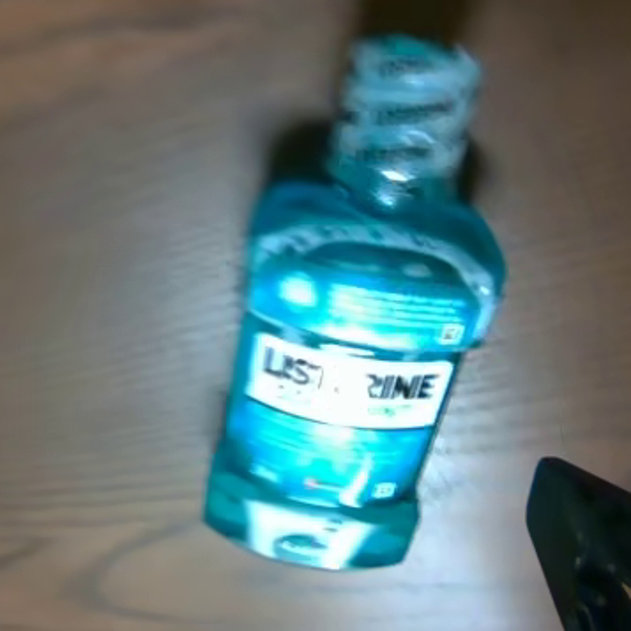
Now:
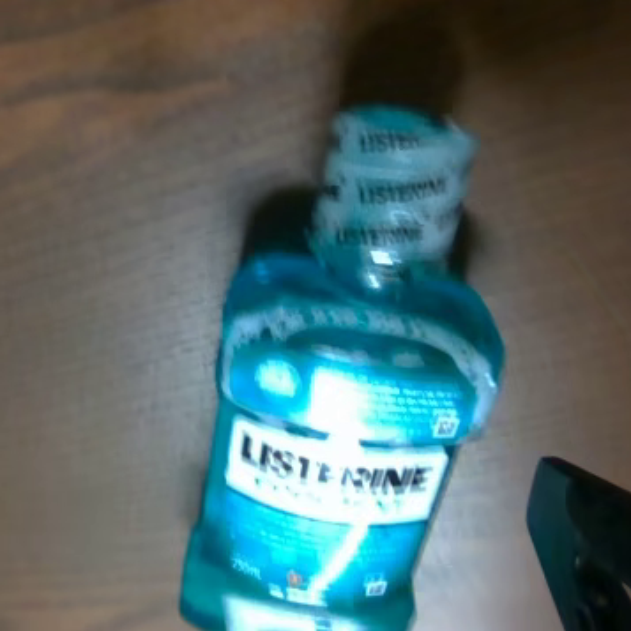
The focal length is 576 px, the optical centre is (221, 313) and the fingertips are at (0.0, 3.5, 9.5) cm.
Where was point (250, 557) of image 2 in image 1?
[269, 462]
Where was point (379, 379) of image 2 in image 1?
[390, 287]
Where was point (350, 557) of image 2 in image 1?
[361, 460]
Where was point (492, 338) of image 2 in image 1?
[493, 253]
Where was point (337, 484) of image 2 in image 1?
[350, 390]
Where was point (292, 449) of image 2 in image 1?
[310, 358]
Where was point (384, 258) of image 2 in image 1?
[398, 175]
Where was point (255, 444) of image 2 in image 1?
[277, 354]
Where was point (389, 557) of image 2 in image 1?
[397, 460]
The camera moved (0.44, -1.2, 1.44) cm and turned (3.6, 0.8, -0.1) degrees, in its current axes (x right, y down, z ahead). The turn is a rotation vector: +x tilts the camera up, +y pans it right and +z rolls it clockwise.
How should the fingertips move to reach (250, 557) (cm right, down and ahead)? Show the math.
Same point in image 1: (269, 462)
Lens distortion: small
With the camera's turn undone = (269, 462) rotated by (-3.6, -0.8, 0.1) degrees = (261, 501)
Disparity in y = 501 - 557 = -56 px
Pixels from centre = 501 - 313 = 188 px
Depth = (focal length * move down - pixels from centre * move ahead) / disparity = (576 * (-1.2) - 188 * 1.44) / (-56) = (-691.2 - 270.72) / (-56) = -961.92 / (-56) = 17.2 cm
Right of the camera = (x - centre x) * depth / focal length = (250 - 221) * 17.2 / 576 = 0.9 cm
Down from the camera = (y - centre y) * depth / focal length = (557 - 313) * 17.2 / 576 = 7.3 cm
From the fingertips = (right, down, depth) - fingertips = (0.9, 7.3, 17.2) - (0.0, 3.5, 9.5) = (0.9, 3.8, 7.7) cm
Between the fingers? no
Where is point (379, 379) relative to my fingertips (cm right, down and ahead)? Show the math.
Same point in image 1: (390, 287)
Lens distortion: small
With the camera's turn undone = (390, 287) rotated by (-3.6, -0.8, 0.1) degrees = (381, 324)
Disparity in y = 324 - 379 = -55 px
Pixels from centre = 324 - 313 = 11 px
Depth = (focal length * move down - pixels from centre * move ahead) / disparity = (576 * (-1.2) - 11 * 1.44) / (-55) = (-691.2 - 15.84) / (-55) = -707.04 / (-55) = 12.9 cm
Right of the camera = (x - centre x) * depth / focal length = (379 - 221) * 12.9 / 576 = 3.5 cm
Down from the camera = (y - centre y) * depth / focal length = (379 - 313) * 12.9 / 576 = 1.5 cm
From the fingertips = (right, down, depth) - fingertips = (3.5, 1.5, 12.9) - (0.0, 3.5, 9.5) = (3.5, -2.0, 3.4) cm
Between the fingers? no
